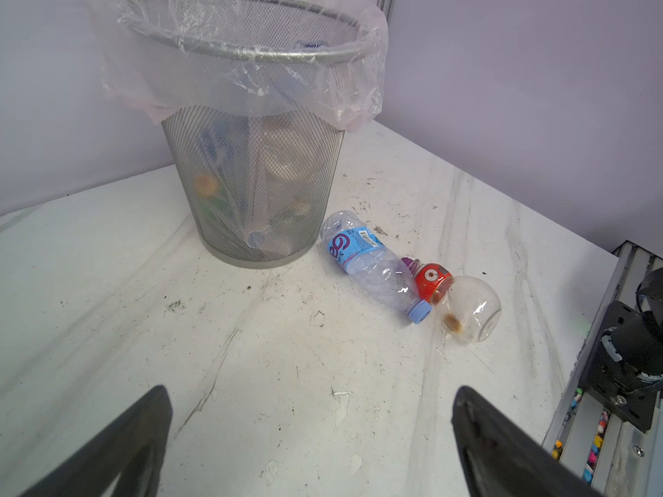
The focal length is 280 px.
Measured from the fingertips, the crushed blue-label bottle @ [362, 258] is 31.5 centimetres away.
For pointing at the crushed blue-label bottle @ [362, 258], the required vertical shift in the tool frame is down.
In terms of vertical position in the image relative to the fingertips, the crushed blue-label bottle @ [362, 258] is further up.
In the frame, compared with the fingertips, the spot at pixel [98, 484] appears lower.
